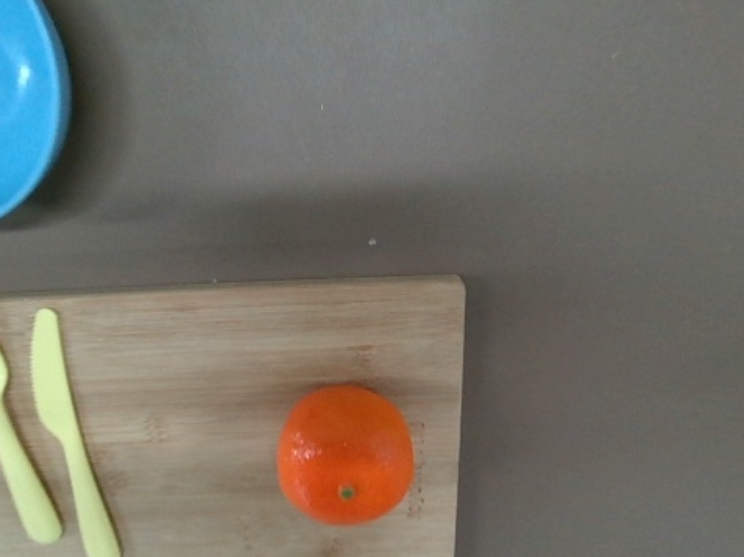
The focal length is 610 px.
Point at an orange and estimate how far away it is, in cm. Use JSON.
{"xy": [347, 451], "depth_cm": 29.8}
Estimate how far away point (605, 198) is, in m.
0.32
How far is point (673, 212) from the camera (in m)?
0.32
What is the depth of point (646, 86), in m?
0.30
